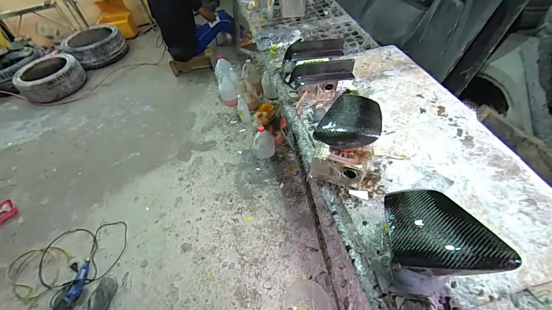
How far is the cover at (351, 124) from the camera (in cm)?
75.9
